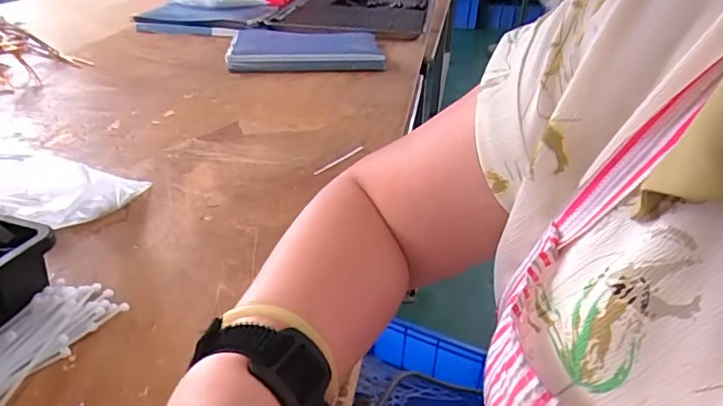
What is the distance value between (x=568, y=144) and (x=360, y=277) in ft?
0.443

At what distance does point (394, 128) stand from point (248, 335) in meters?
0.599

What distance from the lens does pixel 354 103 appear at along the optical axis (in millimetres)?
898

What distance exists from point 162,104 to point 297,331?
0.721 metres

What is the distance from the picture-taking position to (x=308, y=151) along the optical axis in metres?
0.738

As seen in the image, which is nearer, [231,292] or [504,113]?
[504,113]

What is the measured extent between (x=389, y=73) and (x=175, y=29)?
1.798ft

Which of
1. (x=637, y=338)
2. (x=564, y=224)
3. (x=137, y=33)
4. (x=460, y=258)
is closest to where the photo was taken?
(x=637, y=338)

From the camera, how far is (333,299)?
0.286m

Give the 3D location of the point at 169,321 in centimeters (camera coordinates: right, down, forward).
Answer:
(-16.3, 10.1, 45.6)

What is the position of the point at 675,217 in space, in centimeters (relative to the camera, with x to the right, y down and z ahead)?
(11.6, 0.6, 19.7)

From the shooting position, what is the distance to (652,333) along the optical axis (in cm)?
20.4

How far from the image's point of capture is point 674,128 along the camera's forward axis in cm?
21.2

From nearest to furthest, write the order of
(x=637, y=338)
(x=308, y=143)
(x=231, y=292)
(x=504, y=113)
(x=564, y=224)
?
1. (x=637, y=338)
2. (x=564, y=224)
3. (x=504, y=113)
4. (x=231, y=292)
5. (x=308, y=143)

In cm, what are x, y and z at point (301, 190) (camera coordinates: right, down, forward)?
(-7.4, -1.5, 65.5)

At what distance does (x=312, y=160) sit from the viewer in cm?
71.7

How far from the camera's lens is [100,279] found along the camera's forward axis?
491mm

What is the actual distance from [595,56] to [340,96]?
0.719 meters

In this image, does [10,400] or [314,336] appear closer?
[314,336]

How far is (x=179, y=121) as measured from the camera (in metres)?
0.824

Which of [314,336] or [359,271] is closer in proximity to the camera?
[314,336]

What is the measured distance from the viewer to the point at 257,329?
253 millimetres

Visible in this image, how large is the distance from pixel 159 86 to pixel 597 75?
86.4 centimetres
